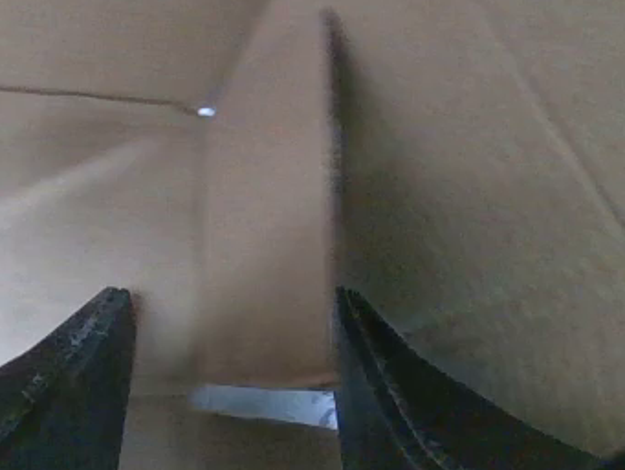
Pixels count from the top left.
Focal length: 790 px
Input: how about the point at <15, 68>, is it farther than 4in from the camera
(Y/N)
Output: Y
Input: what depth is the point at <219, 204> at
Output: Approximately 6.3in
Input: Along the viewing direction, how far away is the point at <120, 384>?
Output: Approximately 5.4in
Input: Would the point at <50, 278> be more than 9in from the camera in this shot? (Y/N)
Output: N
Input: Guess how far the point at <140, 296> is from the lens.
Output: Approximately 6.0in
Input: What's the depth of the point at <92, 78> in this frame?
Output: Approximately 5.9in
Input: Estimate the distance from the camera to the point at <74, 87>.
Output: Approximately 6.0in
